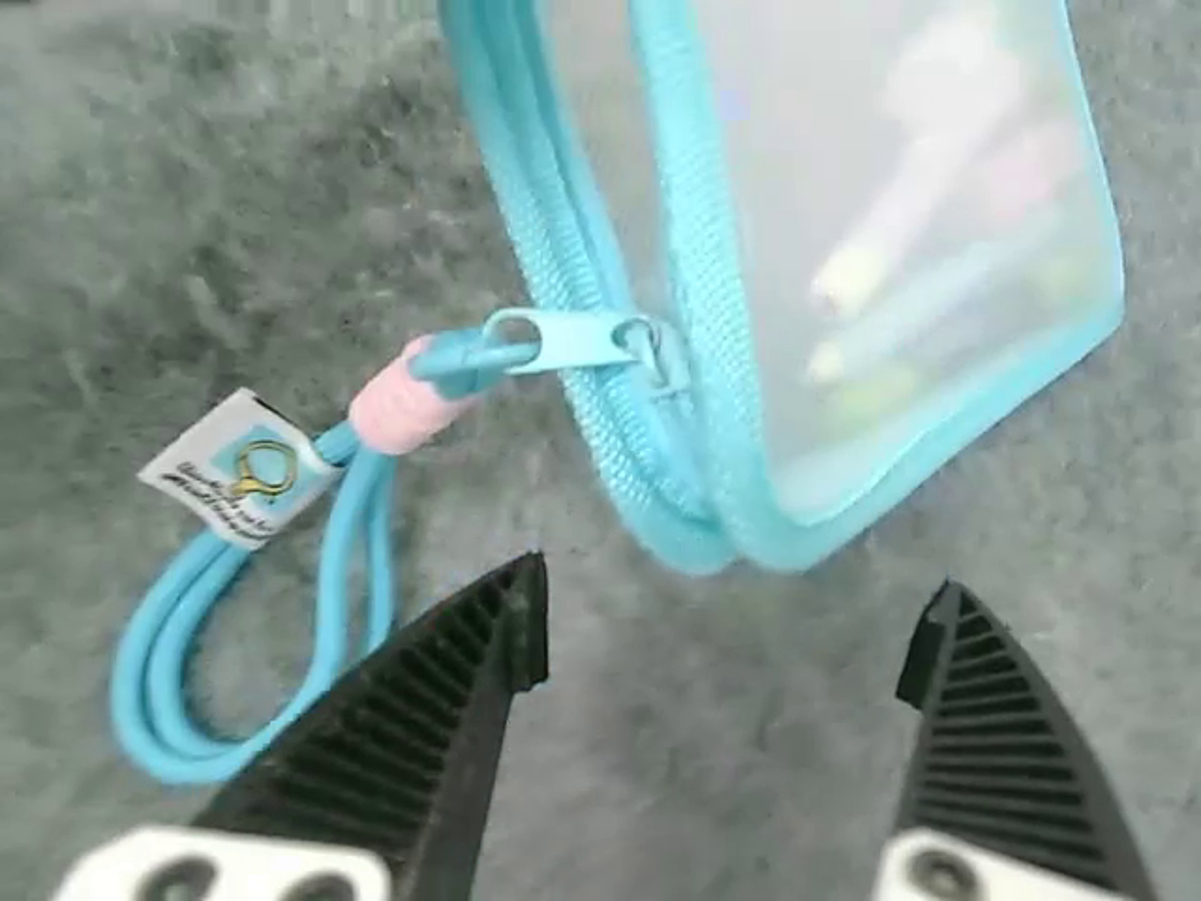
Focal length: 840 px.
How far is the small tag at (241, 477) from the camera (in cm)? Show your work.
Actual span ≈ 2.7 cm
Endpoints: (193, 426), (286, 524)
Apparent span = √((286 − 193)² + (524 − 426)²) = 135 px
Depth = focal length × actual span / apparent span = 840 × 2.7 / 135 = 16.8 cm
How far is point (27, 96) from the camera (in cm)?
17.9
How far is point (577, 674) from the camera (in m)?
0.203
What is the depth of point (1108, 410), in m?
0.260
